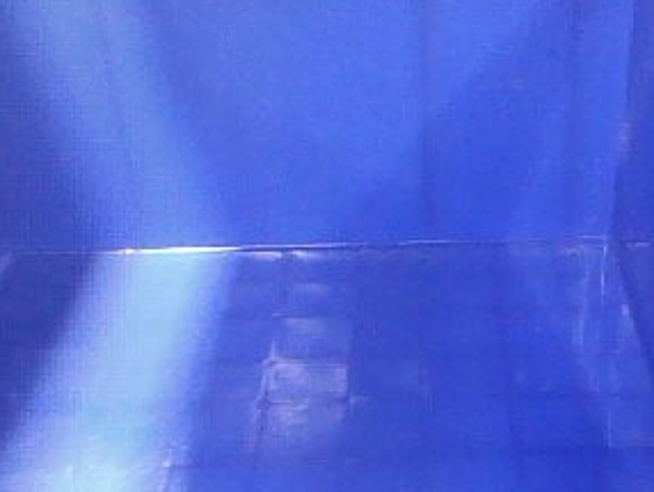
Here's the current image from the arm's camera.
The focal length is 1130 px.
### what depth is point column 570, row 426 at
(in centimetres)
42.0 centimetres

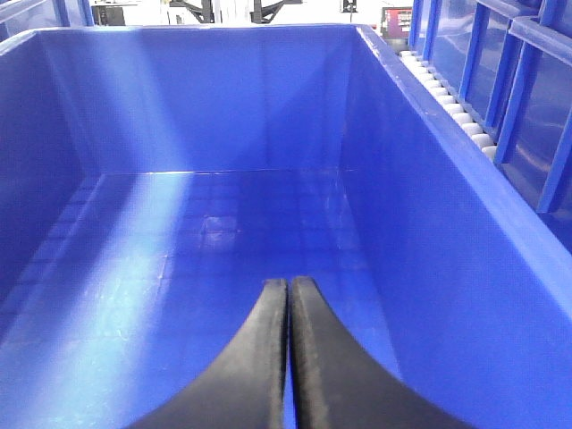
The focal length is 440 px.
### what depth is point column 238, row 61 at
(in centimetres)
47.3 centimetres

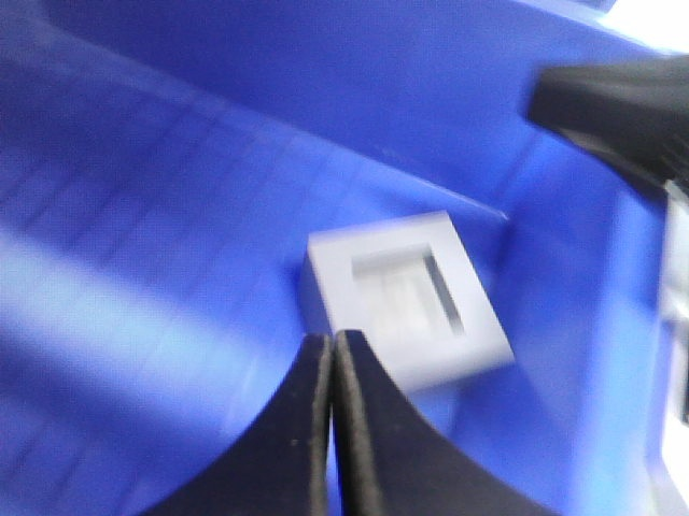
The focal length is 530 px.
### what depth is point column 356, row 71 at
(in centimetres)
40.1 centimetres

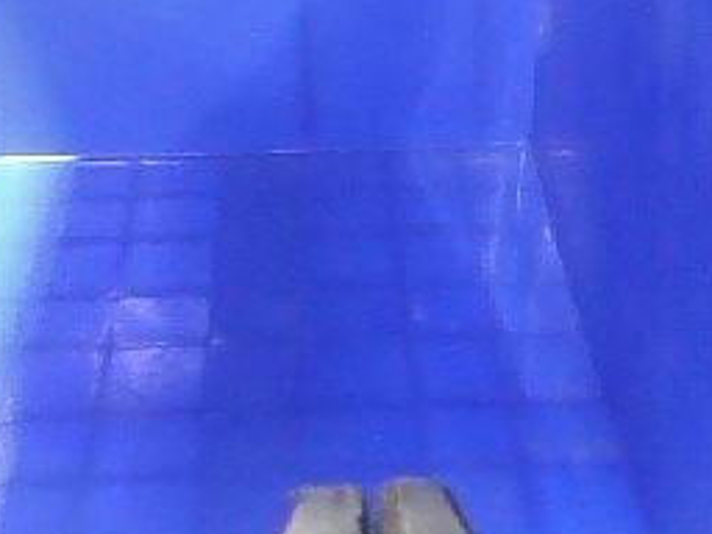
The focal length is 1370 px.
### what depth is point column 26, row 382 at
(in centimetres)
43.2 centimetres

